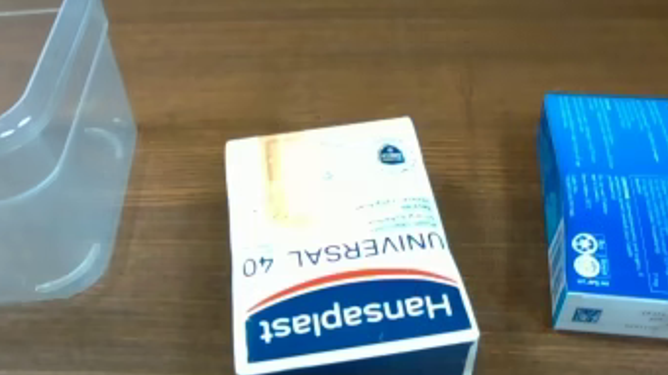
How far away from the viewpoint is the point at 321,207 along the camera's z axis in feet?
0.784

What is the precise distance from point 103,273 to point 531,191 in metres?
0.194

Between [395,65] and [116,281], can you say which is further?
[395,65]

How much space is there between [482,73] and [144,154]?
186 millimetres

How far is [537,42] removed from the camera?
1.211ft

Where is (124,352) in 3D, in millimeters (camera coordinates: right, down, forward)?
(-81, 64, 248)

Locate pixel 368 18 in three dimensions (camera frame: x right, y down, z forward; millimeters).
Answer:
(22, -104, 394)

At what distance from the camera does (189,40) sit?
389mm

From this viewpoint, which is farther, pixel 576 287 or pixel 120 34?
pixel 120 34

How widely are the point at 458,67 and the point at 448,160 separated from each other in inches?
2.87

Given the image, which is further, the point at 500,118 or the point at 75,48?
the point at 500,118

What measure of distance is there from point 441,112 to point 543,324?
129mm

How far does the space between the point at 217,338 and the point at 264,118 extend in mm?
128

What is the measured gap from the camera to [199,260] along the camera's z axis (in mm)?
276

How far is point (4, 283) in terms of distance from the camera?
0.257 meters

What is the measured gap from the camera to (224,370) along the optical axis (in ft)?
0.791

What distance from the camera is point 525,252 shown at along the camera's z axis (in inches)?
10.60

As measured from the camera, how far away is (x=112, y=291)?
26.8 cm

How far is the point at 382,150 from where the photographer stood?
25.7 centimetres

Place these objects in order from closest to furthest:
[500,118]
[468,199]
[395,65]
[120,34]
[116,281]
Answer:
[116,281] < [468,199] < [500,118] < [395,65] < [120,34]

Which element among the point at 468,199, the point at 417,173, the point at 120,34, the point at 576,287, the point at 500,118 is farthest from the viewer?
the point at 120,34

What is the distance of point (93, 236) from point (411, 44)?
8.26 inches

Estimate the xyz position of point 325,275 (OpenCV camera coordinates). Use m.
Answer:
(-0.003, 0.030, 0.219)
